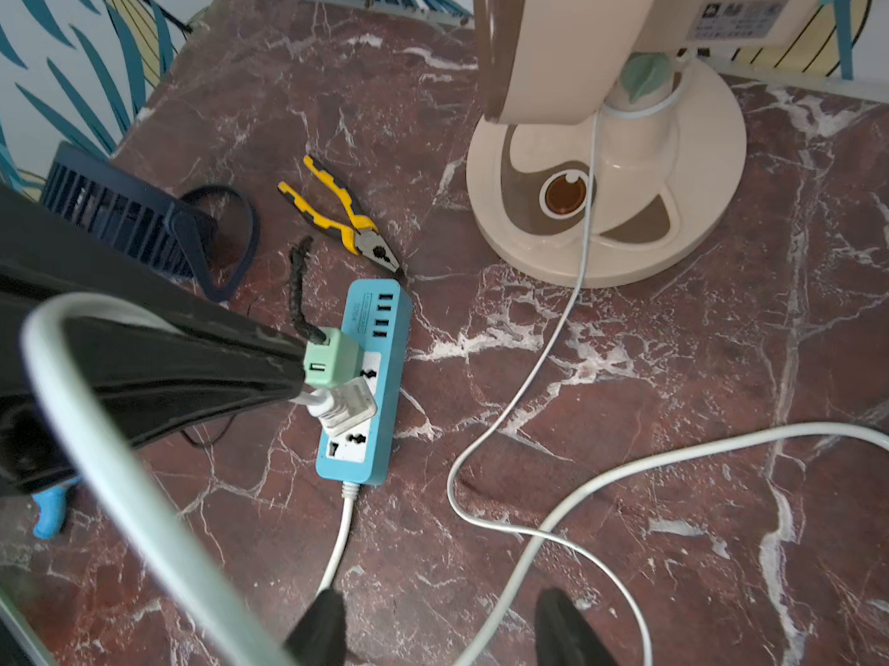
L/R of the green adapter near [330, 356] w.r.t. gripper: left
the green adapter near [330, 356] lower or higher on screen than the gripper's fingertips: higher
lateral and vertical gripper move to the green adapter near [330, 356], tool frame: left 3 inches / down 2 inches
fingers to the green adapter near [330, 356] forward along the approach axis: 9 inches
